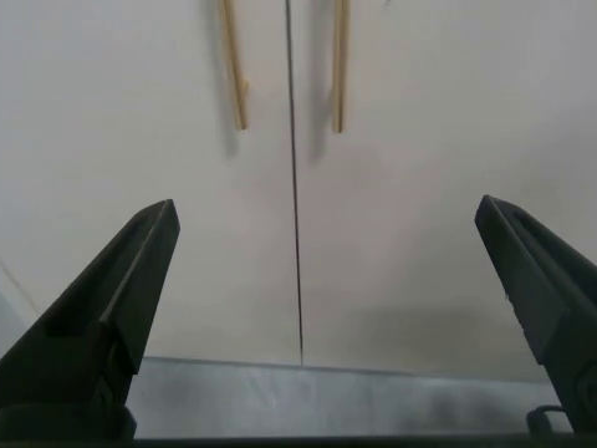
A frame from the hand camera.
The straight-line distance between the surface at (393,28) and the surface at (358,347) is 0.456 m.
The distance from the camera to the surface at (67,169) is 0.396 m.
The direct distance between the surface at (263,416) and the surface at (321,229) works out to 0.467 m.
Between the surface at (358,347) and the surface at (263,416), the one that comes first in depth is the surface at (358,347).
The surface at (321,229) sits 0.430 m from the camera.
